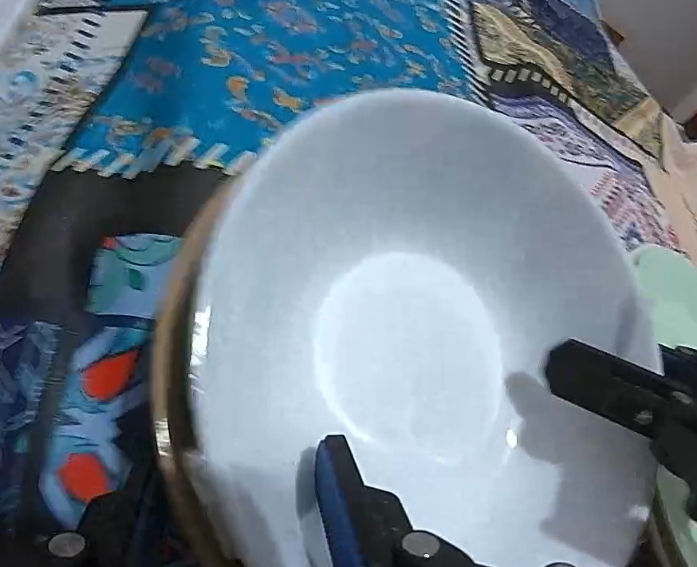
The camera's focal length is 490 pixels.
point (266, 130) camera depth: 17.9cm
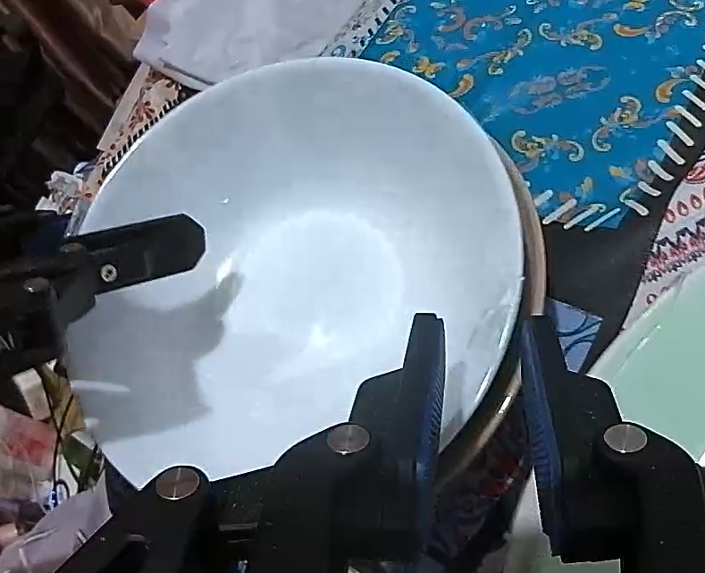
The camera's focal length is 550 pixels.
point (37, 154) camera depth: 138.6cm
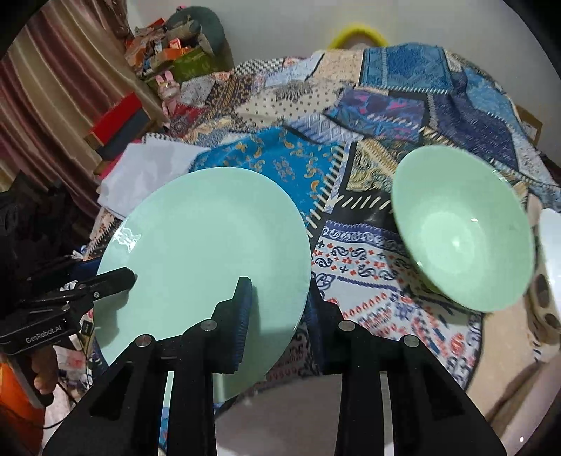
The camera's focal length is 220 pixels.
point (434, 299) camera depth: 12.3cm
